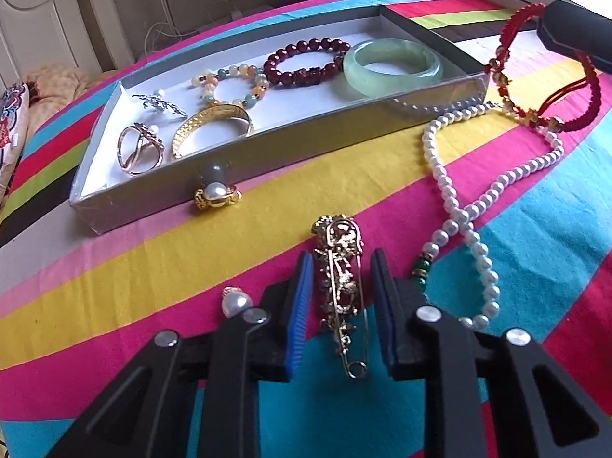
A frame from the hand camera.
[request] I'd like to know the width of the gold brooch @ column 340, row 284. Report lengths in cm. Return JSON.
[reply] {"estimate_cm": 1.7}
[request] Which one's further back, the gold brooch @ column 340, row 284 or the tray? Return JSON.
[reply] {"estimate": "tray"}
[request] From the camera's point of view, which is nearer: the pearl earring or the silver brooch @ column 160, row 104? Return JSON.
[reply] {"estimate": "pearl earring"}
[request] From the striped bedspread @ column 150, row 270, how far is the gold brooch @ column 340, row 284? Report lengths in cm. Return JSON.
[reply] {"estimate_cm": 10.3}
